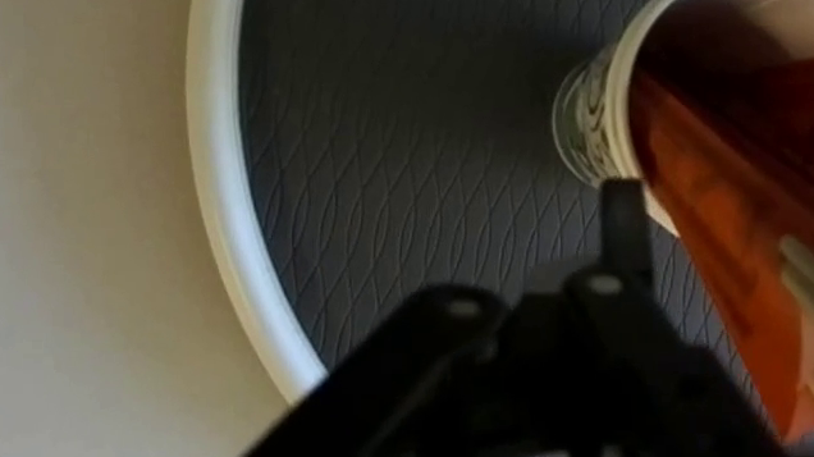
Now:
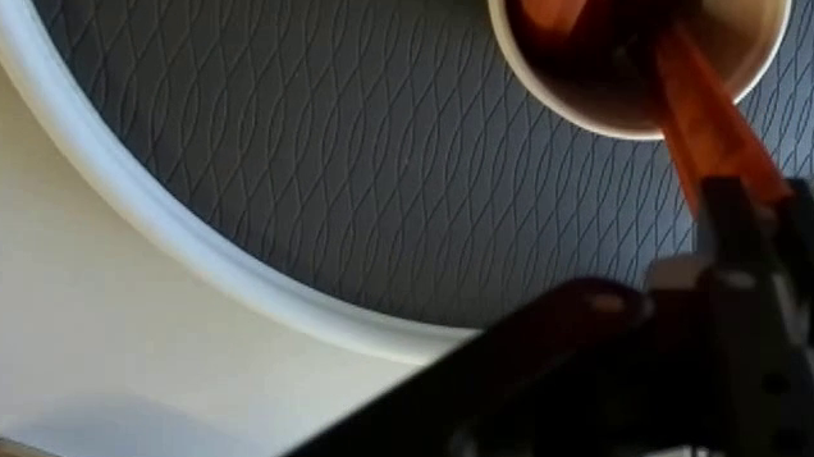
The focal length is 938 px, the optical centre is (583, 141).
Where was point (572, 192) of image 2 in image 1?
hidden
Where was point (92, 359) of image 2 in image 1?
out of view
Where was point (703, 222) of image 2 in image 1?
on the gripper
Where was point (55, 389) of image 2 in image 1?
out of view
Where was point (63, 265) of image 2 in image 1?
out of view
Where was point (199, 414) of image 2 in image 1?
out of view
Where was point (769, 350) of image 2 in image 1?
on the gripper
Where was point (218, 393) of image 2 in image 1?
out of view
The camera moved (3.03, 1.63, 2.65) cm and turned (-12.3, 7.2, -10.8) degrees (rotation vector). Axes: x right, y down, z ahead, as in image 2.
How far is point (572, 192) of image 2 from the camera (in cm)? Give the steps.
Same point in image 1: hidden, so can't triangulate
Estimated depth: about 41.3 cm
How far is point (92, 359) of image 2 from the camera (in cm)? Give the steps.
Same point in image 1: out of view, so can't triangulate
Estimated depth: about 37.2 cm
